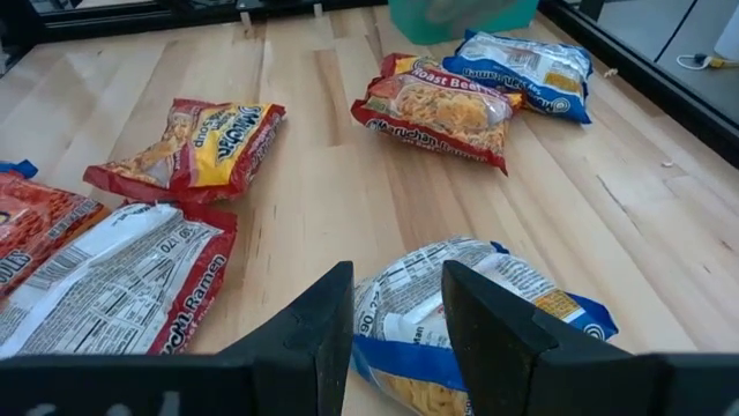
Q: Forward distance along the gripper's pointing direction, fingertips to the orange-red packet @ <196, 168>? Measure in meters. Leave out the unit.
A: 0.171
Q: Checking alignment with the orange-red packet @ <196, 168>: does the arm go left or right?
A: left
